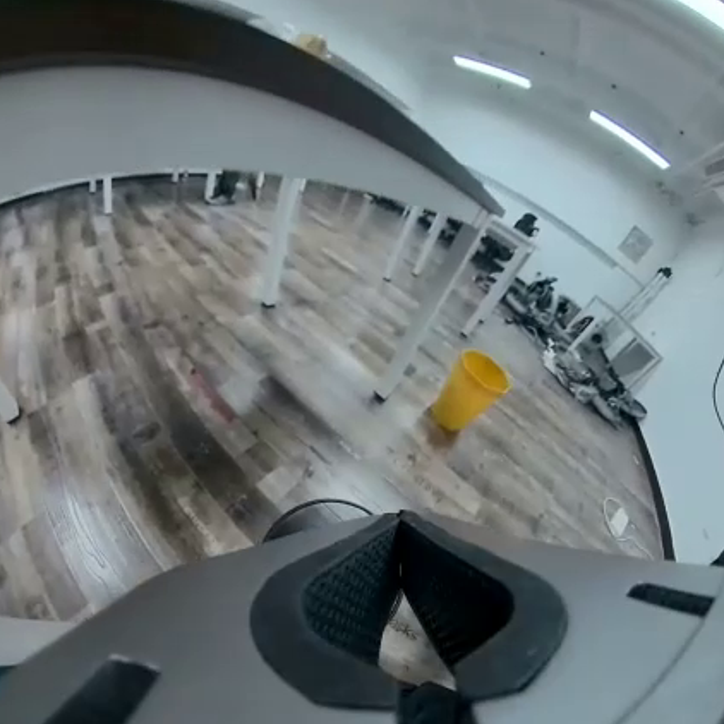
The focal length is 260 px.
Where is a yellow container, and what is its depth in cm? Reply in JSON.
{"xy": [469, 390], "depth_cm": 92.6}
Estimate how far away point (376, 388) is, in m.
1.04
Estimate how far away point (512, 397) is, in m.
1.52
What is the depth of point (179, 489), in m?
0.53
